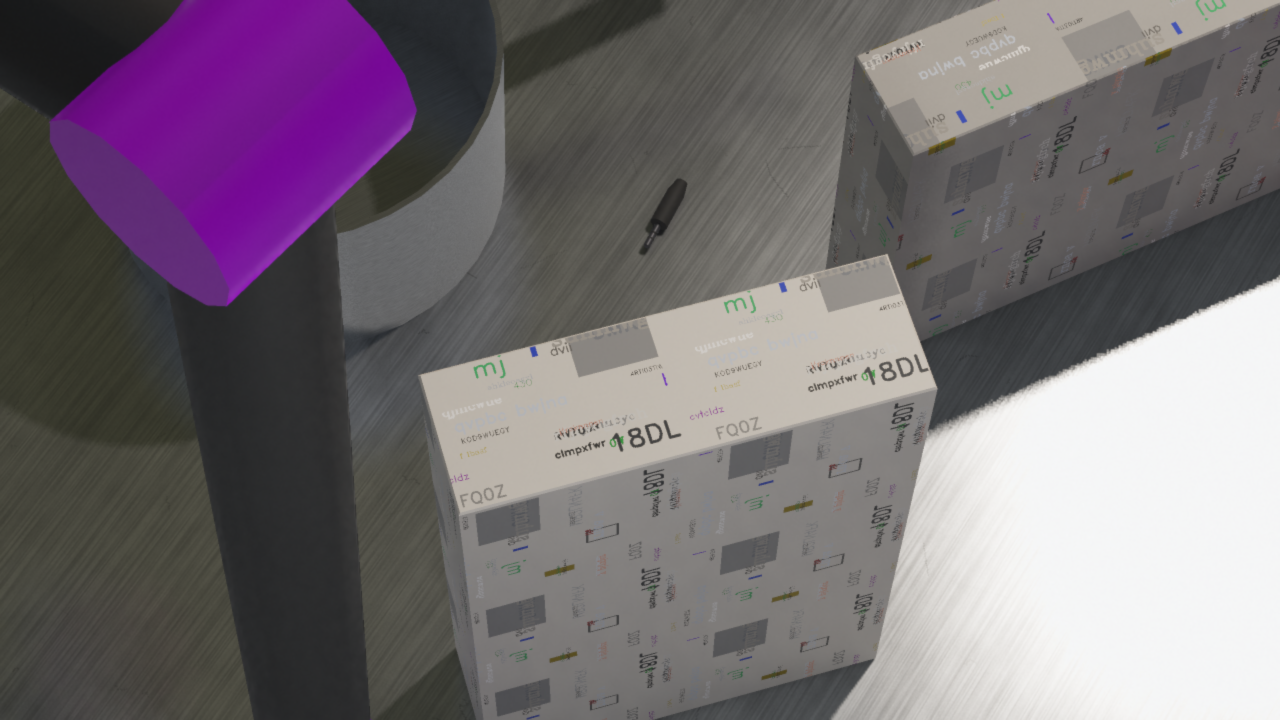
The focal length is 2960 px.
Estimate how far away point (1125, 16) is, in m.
1.280
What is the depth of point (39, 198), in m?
1.464
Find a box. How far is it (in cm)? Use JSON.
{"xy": [680, 498], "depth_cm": 112.3}
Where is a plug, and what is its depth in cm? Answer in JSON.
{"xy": [666, 209], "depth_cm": 145.4}
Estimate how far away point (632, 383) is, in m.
1.100
